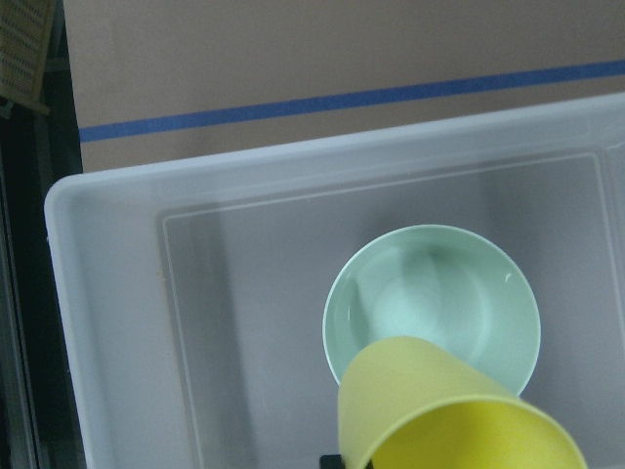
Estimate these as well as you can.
**How far does pixel (x=451, y=260) lie from the point of view of this shot (centimeters)? Format: JSON**
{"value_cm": 29.3}

**Give the 3D distance separating pixel (x=408, y=51) and pixel (x=316, y=308). (in centimeters) Format: JSON**
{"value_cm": 17.8}

**So how far away from us is pixel (x=615, y=396) in this picture (centimeters)? Format: JSON**
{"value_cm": 29.4}

**Report the point-to-point distance between pixel (x=615, y=396) and pixel (x=571, y=46). (in centimeters) Format: JSON**
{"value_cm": 22.9}

**Given 40 centimeters, is pixel (x=571, y=46) nearer the camera than that? Format: JSON**
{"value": true}

